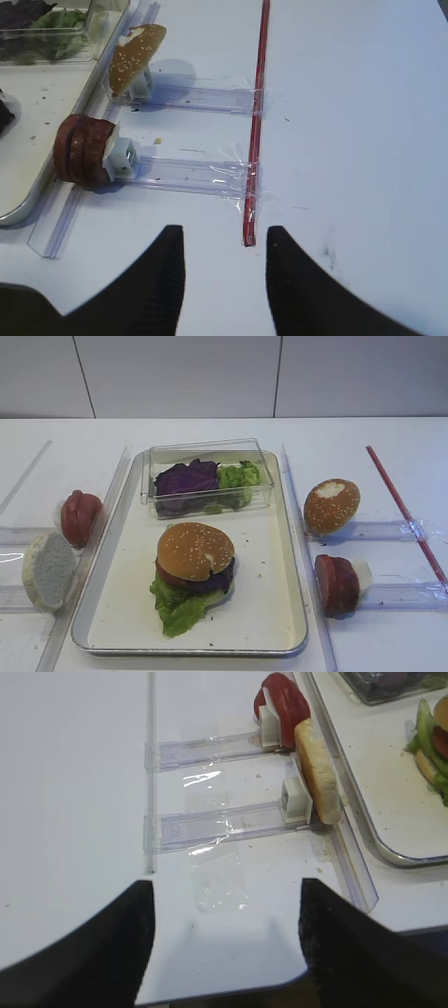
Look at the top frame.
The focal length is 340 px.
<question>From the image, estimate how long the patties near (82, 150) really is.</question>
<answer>6.3 centimetres.</answer>
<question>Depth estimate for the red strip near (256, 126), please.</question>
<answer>38.1 centimetres.</answer>
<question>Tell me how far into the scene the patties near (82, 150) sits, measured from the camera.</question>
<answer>29.3 centimetres.</answer>
